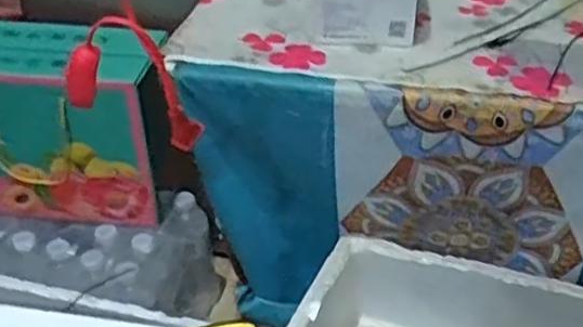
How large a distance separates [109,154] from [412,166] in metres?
0.424

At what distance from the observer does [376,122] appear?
2.612 ft

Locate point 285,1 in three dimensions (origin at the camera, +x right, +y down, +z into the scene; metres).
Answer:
(-0.005, -0.203, 0.948)

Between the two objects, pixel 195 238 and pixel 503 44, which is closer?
pixel 503 44

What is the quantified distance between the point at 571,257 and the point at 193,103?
49.7 centimetres

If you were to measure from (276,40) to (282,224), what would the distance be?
0.223 metres

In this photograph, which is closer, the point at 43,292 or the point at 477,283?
the point at 477,283

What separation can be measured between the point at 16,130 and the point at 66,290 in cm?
22.2

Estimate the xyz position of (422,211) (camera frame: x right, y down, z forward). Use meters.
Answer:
(0.162, 0.060, 0.884)

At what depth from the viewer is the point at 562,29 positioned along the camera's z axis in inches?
34.68

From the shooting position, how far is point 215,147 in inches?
34.38

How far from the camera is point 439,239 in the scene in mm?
913

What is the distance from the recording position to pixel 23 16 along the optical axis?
110.7cm

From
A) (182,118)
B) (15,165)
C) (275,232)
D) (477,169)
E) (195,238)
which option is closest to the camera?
(182,118)

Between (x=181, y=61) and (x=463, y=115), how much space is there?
1.038ft

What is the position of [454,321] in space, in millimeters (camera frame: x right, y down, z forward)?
(219, 211, 942)

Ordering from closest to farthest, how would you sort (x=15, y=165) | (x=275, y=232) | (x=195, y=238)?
(x=275, y=232), (x=15, y=165), (x=195, y=238)

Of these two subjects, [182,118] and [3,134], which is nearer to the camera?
[182,118]

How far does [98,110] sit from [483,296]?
552 millimetres

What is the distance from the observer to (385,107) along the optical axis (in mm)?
789

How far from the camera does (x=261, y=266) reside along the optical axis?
0.955m

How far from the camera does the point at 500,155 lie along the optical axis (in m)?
0.805

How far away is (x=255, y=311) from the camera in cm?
99.2
